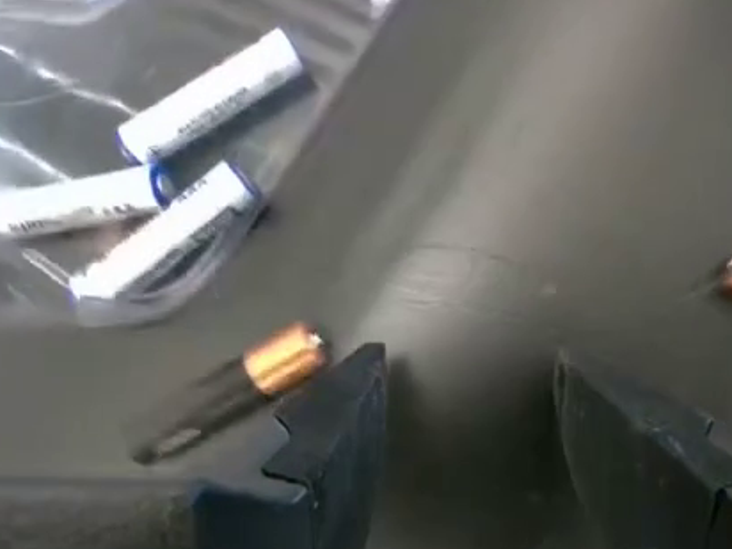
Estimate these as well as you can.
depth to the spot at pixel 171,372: 130 mm
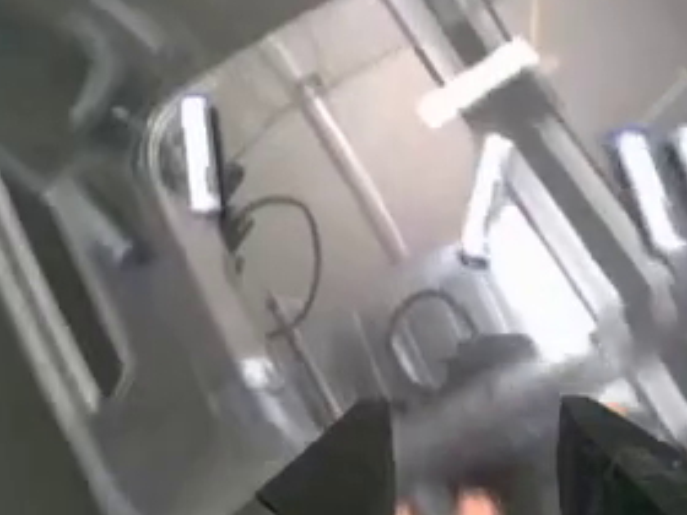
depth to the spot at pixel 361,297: 285 mm
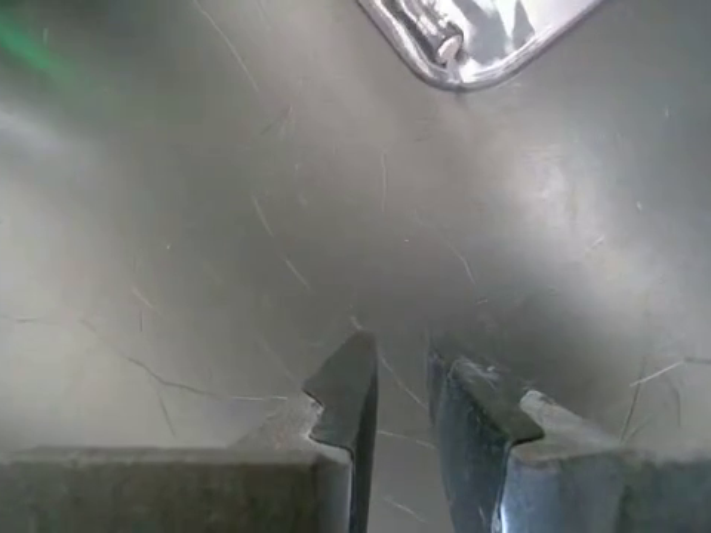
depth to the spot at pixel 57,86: 242 mm
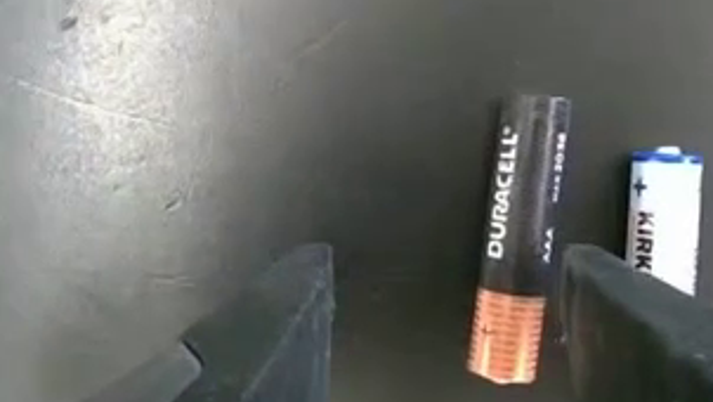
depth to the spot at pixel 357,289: 128 mm
